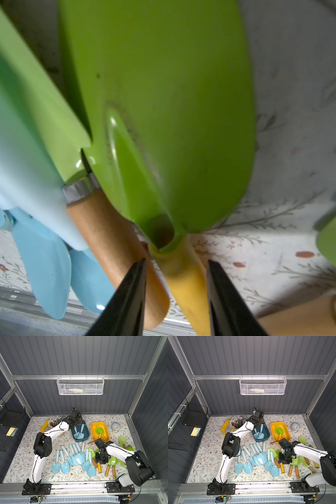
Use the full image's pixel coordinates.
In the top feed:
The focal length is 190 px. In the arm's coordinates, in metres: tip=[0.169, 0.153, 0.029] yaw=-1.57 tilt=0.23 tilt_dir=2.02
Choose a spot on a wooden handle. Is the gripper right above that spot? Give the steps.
Wooden handle: at (109, 232)
Where the gripper would land: (187, 235)
Offset right in the picture ≈ -0.032 m
Offset up in the picture ≈ 0.024 m
Picture right, in the arm's axes = (cos(yaw), sin(yaw)) = (cos(-1.57), sin(-1.57)) = (0.001, -1.000)
Picture up, in the arm's axes = (-sin(yaw), cos(yaw)) = (1.000, 0.001)
Move = offset right × picture right + offset up × picture up = -0.032 × (0.001, -1.000) + 0.024 × (1.000, 0.001) = (0.024, 0.032) m
Target = tip + move = (0.169, 0.153) + (0.024, 0.032) = (0.193, 0.185) m
Length of the move = √(0.024² + 0.032²) = 0.040 m
Lined up (within 0.02 m)? 0.040 ≥ 0.02, so no
